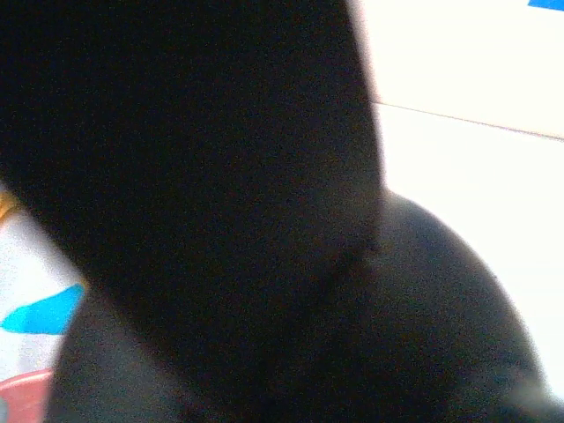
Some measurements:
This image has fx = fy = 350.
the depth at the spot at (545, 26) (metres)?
0.357 metres
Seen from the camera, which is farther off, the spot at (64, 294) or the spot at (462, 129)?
the spot at (462, 129)
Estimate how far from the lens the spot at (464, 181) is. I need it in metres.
0.378 metres
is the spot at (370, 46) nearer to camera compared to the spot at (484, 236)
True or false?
false
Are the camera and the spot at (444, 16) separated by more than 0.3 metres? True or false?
true
